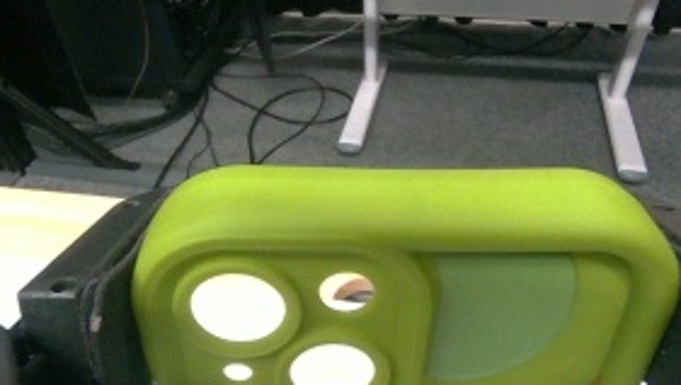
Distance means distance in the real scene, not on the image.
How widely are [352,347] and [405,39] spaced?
2014 mm

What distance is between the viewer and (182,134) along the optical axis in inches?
63.89

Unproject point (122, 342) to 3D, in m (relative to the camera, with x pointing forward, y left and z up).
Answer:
(0.072, 0.030, -0.021)

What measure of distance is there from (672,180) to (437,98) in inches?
27.46

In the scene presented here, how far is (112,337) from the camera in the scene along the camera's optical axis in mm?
69

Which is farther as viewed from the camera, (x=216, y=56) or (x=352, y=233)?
(x=216, y=56)

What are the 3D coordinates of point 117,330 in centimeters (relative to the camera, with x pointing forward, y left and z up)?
(7.0, 3.0, -1.8)

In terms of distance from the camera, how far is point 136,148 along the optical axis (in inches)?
62.12

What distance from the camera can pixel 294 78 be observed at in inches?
71.89

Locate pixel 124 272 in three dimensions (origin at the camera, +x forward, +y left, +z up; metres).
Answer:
(0.071, 0.029, -0.011)

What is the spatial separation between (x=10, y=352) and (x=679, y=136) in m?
1.78

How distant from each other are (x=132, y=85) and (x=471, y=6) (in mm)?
1043

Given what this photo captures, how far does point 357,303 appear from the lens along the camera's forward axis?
0.07 meters

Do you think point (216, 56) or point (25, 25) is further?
point (216, 56)

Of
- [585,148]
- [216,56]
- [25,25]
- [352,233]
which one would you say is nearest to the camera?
[352,233]

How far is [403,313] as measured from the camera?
0.235 ft

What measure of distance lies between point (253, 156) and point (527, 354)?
1.49 meters

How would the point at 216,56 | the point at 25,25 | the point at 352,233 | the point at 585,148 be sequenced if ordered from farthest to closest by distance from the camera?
1. the point at 216,56
2. the point at 585,148
3. the point at 25,25
4. the point at 352,233

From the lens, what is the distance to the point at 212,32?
1.84m

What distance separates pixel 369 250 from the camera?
6.7cm

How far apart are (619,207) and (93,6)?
5.225 ft

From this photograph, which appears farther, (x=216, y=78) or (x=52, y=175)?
(x=216, y=78)

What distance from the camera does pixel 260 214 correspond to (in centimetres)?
6.8
